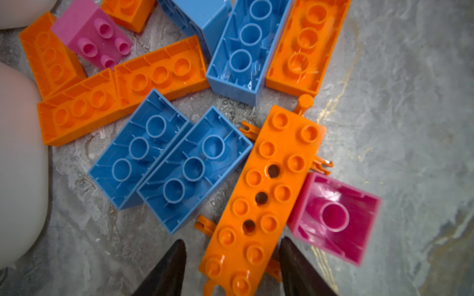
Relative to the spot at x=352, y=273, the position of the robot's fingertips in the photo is higher.
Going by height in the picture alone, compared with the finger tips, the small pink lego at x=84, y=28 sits higher.
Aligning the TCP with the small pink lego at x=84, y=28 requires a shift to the left.
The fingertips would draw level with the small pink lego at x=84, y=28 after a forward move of 68 millimeters.
